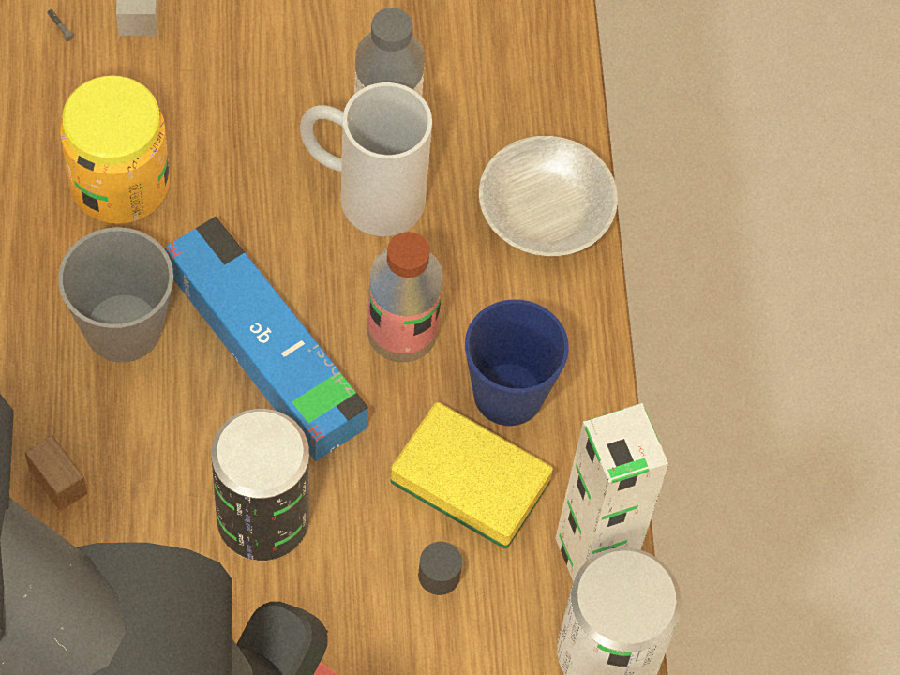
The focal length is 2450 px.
From the viewpoint of this photo, the sponge at (471, 474) is 1.8 m away.
The cap at (440, 568) has a depth from the camera of 1.7 m.
Of the surface at (576, 627) and the bolt at (61, 26), the lower depth value goes to the surface at (576, 627).
Measured from the camera, the bottle at (404, 299) is 1.7 m away.
In this photo, of the surface at (842, 295) and the surface at (181, 81), the one closer to the camera is the surface at (181, 81).
The range from the camera to the surface at (519, 248) is 1.8 m.
